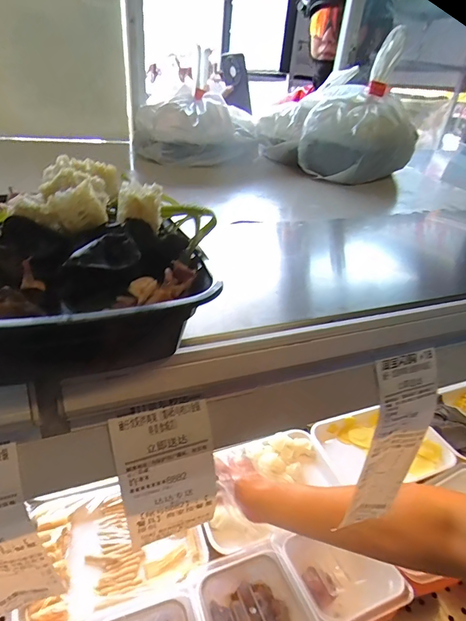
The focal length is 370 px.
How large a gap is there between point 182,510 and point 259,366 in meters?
0.104

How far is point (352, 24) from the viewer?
2.457ft

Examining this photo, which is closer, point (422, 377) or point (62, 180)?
point (62, 180)

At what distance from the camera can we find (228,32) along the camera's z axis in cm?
190.6

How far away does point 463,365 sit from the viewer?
298mm

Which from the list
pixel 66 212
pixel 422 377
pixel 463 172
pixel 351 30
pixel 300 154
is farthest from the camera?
pixel 463 172

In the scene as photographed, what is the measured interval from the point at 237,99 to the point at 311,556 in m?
0.985

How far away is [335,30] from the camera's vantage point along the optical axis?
813 mm

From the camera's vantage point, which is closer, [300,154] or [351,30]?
[300,154]

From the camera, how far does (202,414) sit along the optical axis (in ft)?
0.722

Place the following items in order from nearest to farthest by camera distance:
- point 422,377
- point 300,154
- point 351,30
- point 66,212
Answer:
point 66,212, point 422,377, point 300,154, point 351,30

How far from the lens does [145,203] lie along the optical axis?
0.678ft

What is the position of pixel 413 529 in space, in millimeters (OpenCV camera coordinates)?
(200, 242, 407)

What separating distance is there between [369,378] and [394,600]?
1.510 ft

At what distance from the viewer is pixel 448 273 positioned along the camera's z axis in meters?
1.286

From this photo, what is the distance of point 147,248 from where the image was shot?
20.6 cm

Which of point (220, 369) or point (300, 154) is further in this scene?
point (300, 154)

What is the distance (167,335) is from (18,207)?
100 millimetres

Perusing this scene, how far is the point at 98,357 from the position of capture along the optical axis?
184 millimetres

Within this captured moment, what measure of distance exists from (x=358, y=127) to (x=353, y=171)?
0.079m

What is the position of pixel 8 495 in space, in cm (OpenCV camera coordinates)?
(-11.2, 9.2, 18.3)

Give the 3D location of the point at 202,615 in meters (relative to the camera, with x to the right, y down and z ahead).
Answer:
(-0.043, 0.438, 0.528)

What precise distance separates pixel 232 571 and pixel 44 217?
0.678 meters
